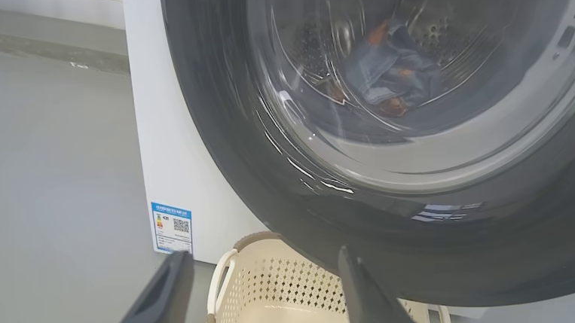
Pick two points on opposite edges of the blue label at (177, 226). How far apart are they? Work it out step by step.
Actual span ≈ 6.7 cm
Opposite edges: (152, 227), (192, 226)
Span in the image = √((192 − 152)² + (227 − 226)²) = 40 px
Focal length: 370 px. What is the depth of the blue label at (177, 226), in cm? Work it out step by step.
Distance = focal length × actual span ÷ span in the image = 370 × 6.7 ÷ 40 = 62.0 cm
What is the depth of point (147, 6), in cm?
39.1
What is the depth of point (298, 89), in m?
0.444
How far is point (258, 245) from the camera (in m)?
0.533
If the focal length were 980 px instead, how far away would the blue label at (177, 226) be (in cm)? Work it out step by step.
Distance = focal length × actual span ÷ span in the image = 980 × 6.7 ÷ 40 = 164.2 cm
